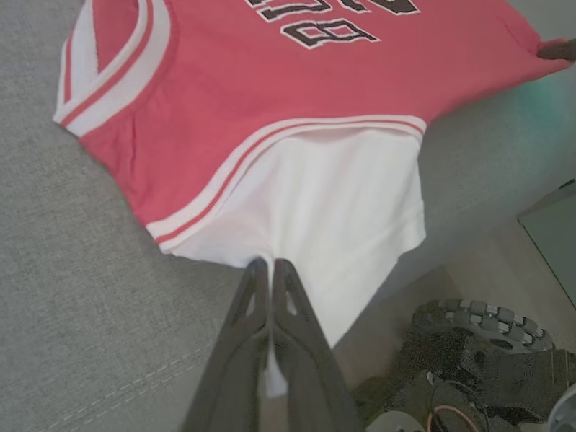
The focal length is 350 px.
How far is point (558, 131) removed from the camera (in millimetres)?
392

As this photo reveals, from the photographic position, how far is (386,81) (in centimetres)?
23.9

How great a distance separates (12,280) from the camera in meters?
0.148

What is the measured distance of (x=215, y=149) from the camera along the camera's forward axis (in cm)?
18.0

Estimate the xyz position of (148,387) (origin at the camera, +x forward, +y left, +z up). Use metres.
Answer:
(0.169, 0.071, -0.087)

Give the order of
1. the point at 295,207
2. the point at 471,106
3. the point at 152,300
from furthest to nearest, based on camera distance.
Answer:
the point at 471,106, the point at 152,300, the point at 295,207

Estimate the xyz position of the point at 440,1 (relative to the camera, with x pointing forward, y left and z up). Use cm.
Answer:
(32.6, -13.5, 19.1)

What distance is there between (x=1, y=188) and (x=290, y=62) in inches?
6.65

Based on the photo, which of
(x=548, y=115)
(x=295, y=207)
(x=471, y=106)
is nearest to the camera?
(x=295, y=207)

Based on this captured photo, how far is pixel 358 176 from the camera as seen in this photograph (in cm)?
15.0

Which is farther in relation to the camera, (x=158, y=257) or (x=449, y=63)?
(x=449, y=63)

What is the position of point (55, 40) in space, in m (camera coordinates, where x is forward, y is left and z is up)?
(0.185, 0.124, 0.095)

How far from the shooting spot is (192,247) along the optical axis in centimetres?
15.0

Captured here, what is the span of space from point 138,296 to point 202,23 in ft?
0.530

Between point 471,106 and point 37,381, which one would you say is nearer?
point 37,381

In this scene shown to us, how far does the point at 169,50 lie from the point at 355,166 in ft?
0.413

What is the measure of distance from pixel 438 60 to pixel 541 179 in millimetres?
183

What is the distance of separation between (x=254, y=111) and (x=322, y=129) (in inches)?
1.78

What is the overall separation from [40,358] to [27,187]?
3.13 inches

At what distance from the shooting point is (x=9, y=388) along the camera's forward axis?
0.458 feet

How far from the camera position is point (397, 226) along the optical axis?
147 mm

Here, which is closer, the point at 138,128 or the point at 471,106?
the point at 138,128

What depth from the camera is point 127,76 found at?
183 mm
